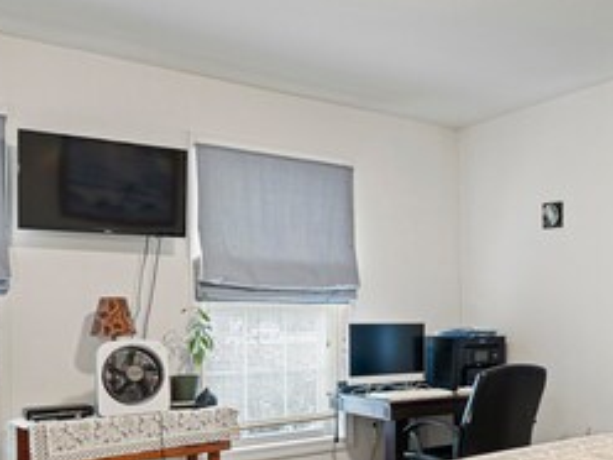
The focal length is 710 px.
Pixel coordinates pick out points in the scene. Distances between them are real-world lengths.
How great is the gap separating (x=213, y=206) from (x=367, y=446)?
183cm

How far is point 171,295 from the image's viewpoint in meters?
4.18

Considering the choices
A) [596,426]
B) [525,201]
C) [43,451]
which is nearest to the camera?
[43,451]

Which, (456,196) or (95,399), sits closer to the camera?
(95,399)

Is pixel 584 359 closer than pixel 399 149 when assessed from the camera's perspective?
Yes

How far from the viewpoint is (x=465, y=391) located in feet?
13.8

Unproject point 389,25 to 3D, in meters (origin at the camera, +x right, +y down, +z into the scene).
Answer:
(0.43, -0.98, 3.59)

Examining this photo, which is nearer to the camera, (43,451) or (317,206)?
(43,451)

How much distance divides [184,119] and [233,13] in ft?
3.07

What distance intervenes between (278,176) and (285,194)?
11cm

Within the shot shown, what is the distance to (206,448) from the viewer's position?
366 cm

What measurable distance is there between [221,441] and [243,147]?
69.0 inches

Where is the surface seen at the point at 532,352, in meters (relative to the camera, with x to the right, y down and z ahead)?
(1.52, 0.82, 4.52)

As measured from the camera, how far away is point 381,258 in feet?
15.9

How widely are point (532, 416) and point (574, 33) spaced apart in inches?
77.0

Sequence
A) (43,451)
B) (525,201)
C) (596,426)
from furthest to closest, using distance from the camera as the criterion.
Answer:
(525,201) → (596,426) → (43,451)

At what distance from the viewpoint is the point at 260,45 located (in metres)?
3.94

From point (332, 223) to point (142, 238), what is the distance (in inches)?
46.4

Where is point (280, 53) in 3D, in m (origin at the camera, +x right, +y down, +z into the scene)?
(-0.10, -0.92, 4.03)

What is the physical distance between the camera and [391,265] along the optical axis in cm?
489

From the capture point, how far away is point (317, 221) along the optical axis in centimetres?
462

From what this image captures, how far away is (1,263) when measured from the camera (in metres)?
3.76

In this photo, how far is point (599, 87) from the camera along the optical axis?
4.23 meters
